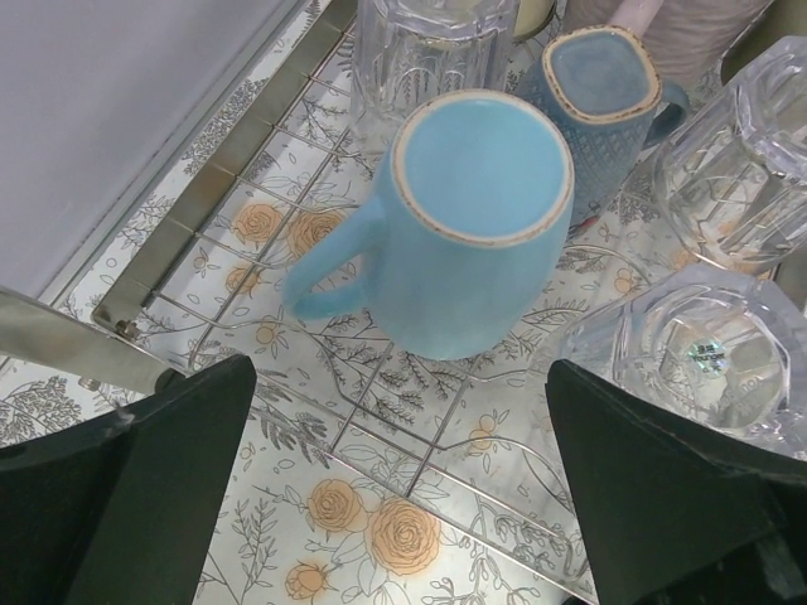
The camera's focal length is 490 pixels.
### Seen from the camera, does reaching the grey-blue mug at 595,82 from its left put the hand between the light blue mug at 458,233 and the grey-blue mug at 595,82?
yes

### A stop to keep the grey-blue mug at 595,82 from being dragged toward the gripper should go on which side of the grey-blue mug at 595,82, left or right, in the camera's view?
left

